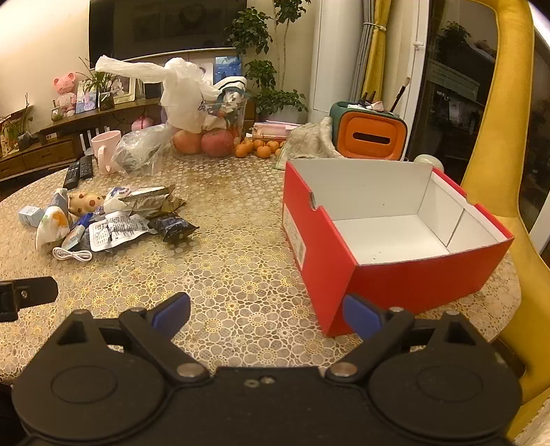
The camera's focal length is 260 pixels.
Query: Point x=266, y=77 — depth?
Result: ~1648 mm.
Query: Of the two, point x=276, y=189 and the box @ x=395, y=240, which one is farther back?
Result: Point x=276, y=189.
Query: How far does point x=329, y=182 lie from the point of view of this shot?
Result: ~382 mm.
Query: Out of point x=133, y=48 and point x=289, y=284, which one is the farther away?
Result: Point x=133, y=48.
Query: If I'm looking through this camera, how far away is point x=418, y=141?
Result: ~1577 mm.
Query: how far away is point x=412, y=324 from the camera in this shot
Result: ~77 mm.
